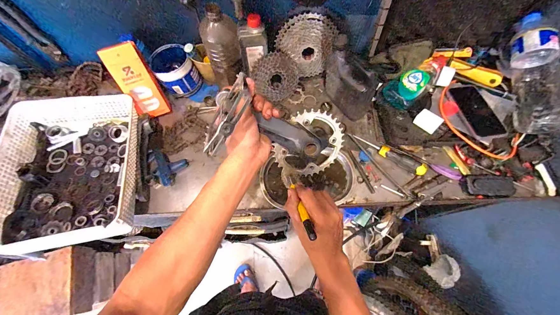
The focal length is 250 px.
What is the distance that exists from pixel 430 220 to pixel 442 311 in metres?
0.38

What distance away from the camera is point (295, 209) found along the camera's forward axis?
0.42 meters

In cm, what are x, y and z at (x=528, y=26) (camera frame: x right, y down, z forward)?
(57.3, -30.2, 57.2)

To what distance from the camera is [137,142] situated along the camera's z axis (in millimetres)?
587

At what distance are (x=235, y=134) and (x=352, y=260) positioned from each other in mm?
1181

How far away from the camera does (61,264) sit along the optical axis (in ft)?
3.11

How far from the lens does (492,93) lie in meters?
0.61

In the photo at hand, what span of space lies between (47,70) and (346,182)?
0.86 m

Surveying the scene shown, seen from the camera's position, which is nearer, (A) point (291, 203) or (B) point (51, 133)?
(A) point (291, 203)

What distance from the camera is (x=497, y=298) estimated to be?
0.77 metres

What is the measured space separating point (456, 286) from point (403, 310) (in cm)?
26.4

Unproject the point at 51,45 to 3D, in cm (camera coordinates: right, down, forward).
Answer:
(-57.8, -28.4, 62.9)

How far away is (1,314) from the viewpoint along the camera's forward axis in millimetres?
897

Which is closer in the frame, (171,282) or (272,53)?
(171,282)

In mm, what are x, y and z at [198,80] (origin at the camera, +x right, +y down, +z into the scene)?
(-220, -207, 666)

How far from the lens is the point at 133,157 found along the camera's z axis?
0.56 meters

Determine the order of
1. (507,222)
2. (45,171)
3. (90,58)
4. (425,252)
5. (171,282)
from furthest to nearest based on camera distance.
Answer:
(425,252) > (507,222) > (90,58) > (45,171) > (171,282)

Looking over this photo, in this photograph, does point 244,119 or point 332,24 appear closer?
point 244,119

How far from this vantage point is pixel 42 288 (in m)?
0.93

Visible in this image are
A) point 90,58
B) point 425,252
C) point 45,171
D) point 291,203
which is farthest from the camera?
point 425,252

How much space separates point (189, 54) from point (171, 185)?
12.66 inches

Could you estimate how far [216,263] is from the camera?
1.25 meters

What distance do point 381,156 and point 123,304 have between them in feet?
1.89
